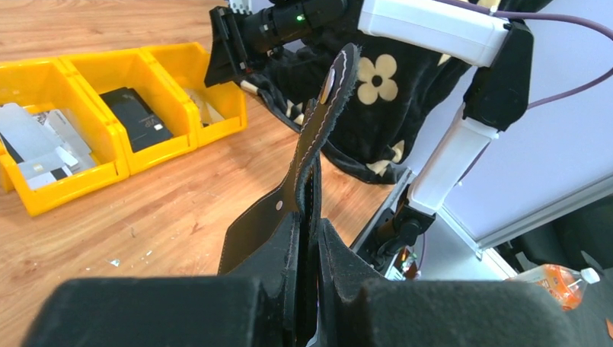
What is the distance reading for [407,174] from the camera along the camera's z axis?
91.5 centimetres

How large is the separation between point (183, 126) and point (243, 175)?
13.5 cm

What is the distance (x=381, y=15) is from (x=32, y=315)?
0.529 meters

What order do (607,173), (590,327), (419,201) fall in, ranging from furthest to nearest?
(590,327)
(607,173)
(419,201)

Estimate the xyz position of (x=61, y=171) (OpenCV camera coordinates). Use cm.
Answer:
(-31.5, -0.2, 42.4)

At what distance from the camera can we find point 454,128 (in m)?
0.481

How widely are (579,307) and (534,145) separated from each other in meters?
3.158

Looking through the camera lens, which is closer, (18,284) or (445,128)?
(18,284)

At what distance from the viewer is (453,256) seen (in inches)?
32.39

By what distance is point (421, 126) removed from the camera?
2.578ft

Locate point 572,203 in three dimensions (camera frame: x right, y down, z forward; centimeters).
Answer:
(61.7, 7.0, 74.2)

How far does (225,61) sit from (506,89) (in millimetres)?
399

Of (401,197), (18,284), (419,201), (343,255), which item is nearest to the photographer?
(343,255)

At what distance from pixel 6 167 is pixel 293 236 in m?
0.388

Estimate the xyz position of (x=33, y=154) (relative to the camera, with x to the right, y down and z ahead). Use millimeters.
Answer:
(-345, -23, 418)

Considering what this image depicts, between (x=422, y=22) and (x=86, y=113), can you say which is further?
(x=86, y=113)

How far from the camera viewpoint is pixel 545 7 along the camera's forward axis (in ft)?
2.041

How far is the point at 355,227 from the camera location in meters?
0.684

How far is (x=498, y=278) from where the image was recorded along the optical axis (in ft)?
2.863

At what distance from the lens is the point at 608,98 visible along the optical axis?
640 millimetres

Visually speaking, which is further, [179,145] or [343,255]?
[179,145]

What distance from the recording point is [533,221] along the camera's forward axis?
2.635ft

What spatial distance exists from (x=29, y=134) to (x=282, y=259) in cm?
49.3
